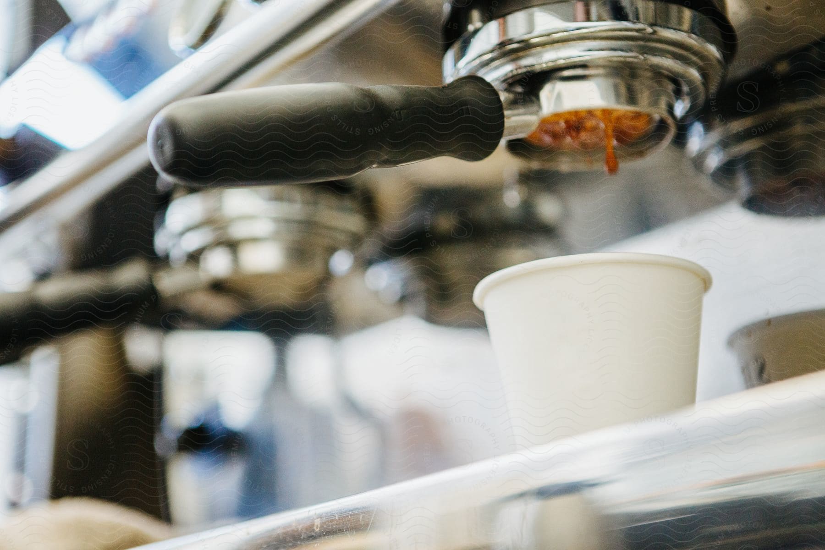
- range delta pixel (517, 184) minus the black portafilter handle located at (321, 131) (millimeters): 141
- range delta the paper cup rim located at (585, 261) minus pixel (763, 464) (millimeters): 87
- range delta pixel (444, 279) minus the white paper cup located at (593, 340) (millimeters): 136
- measured depth of pixel (454, 407) (millimeters): 556
- straight-line distance the white paper cup located at (593, 340) to the black portafilter handle located at (321, 131) (millimeters): 119
- d(pixel (444, 279), the paper cup rim located at (585, 261)) (millimeters): 143
